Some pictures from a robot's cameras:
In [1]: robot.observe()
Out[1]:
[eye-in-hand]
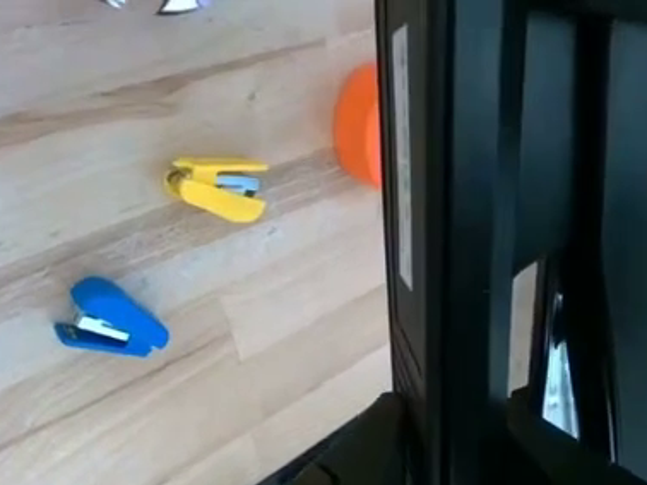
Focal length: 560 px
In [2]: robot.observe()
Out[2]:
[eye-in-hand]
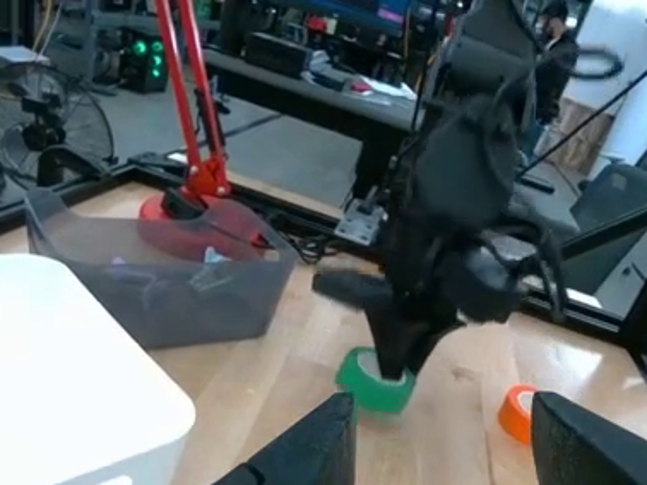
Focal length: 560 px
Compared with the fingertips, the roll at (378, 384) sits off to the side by 20mm to the left.
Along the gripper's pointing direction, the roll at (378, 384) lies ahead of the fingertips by 308mm.
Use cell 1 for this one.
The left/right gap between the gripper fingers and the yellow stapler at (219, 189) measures 79mm to the left.
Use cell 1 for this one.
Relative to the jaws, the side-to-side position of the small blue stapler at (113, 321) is 118mm to the left.
